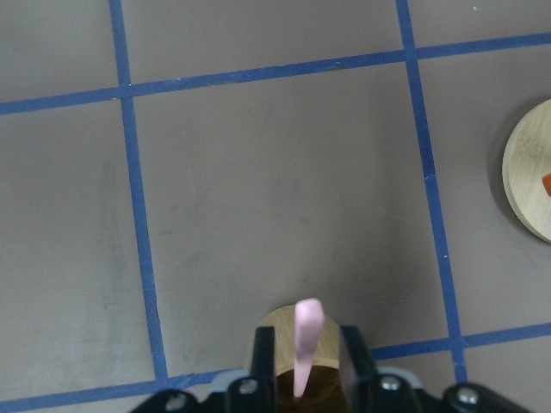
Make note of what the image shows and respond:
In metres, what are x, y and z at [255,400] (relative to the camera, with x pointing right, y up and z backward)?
(-0.006, -0.052, -0.106)

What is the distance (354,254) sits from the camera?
1.053 feet

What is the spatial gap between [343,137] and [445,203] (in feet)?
0.32

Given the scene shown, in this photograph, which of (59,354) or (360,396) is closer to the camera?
(360,396)

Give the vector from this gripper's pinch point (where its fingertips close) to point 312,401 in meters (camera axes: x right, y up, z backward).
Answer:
(0.015, -0.089, -0.141)

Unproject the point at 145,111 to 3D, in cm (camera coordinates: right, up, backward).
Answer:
(-10.6, 7.7, -32.4)

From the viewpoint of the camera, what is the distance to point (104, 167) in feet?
1.05

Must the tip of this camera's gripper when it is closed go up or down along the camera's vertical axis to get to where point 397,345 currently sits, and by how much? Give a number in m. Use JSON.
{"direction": "down", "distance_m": 0.053}

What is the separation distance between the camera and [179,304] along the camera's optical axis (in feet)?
1.04

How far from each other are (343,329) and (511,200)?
0.23 m

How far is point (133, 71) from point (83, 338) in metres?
0.22

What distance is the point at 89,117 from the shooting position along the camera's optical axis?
32.3 centimetres

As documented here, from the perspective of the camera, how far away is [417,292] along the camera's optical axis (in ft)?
1.05

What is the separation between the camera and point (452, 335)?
32.0 cm

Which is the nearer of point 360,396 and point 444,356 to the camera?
point 360,396

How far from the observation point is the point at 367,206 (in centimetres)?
32.3

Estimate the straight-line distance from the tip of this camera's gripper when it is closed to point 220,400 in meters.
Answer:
0.06

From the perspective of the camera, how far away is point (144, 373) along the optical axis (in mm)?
315

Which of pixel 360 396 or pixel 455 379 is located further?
pixel 455 379

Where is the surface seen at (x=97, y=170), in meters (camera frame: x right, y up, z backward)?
(-0.144, 0.029, -0.321)

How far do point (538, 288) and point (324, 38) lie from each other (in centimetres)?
26.8

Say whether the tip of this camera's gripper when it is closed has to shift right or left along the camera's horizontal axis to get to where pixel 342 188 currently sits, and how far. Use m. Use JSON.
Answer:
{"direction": "right", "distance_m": 0.041}

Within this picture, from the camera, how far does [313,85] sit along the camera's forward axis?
1.069 ft

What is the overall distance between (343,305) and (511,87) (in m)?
0.23

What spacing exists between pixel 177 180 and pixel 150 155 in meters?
0.03
